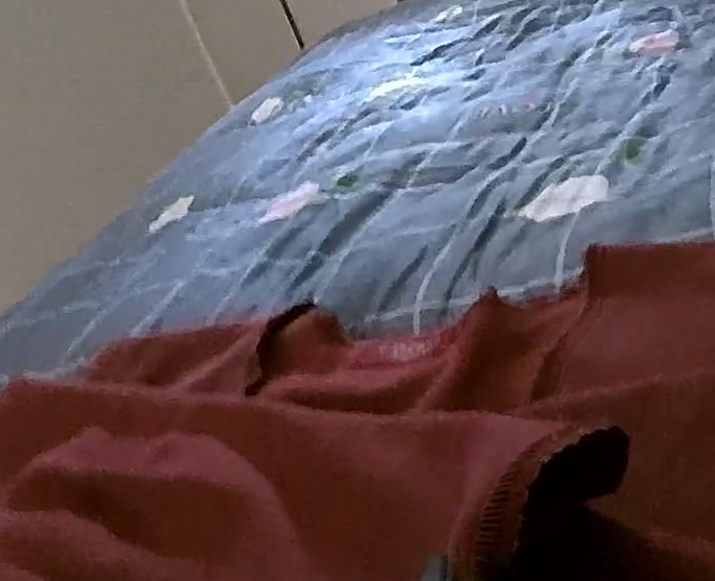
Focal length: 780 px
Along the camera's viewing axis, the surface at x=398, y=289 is 369 millimetres out.
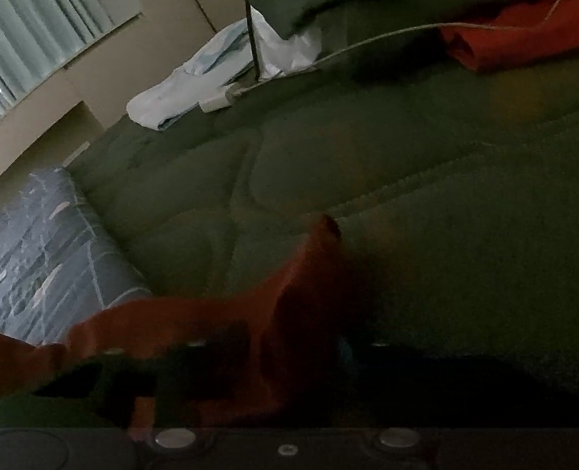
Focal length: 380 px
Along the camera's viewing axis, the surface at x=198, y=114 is 605 millimetres out.
